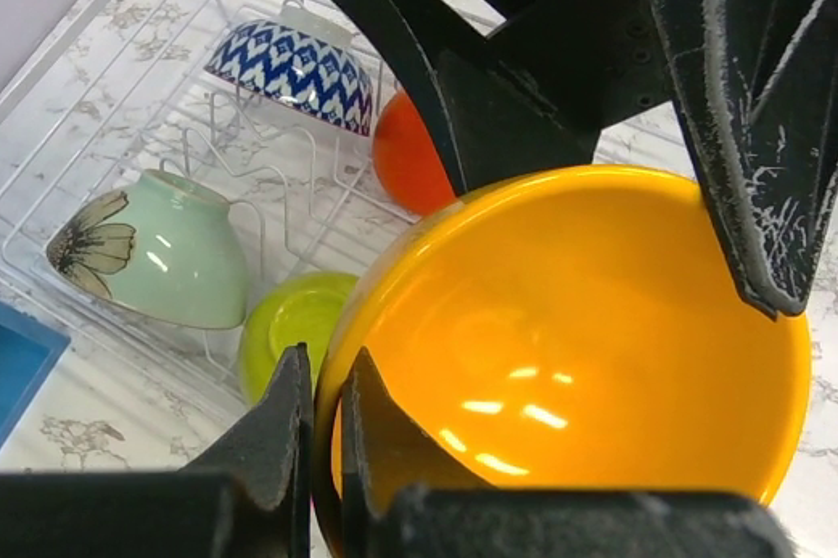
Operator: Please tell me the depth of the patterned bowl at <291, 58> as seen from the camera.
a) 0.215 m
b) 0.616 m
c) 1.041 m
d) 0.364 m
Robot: d
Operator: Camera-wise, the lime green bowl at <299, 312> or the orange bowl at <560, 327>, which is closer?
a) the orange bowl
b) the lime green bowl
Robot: a
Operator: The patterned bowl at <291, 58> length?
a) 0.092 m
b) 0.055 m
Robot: a
